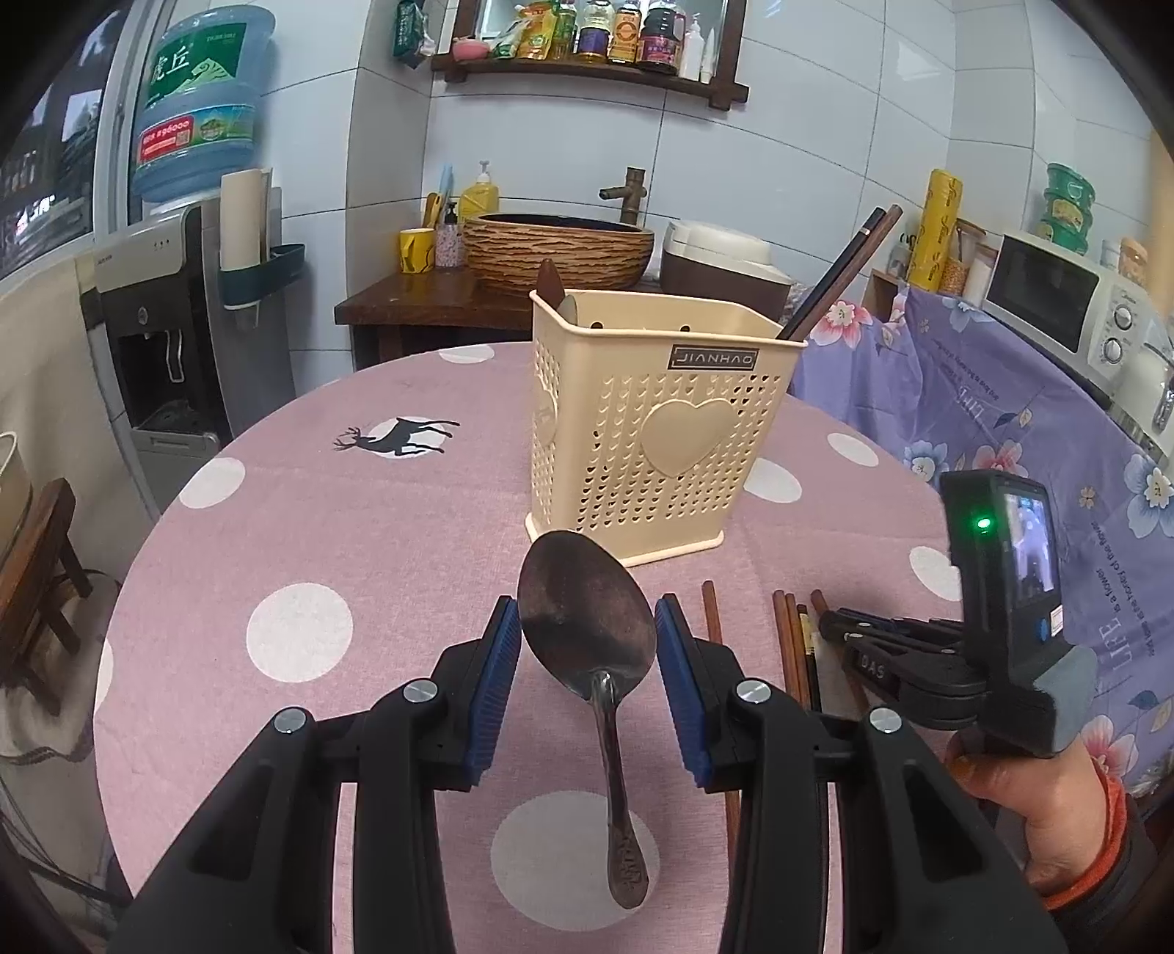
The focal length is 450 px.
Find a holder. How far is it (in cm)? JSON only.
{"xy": [661, 434], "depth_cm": 21.8}
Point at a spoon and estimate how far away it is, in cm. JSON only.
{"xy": [585, 617], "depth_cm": 12.0}
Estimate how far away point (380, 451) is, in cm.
34.2
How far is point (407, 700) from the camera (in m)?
0.07
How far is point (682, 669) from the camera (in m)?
0.09
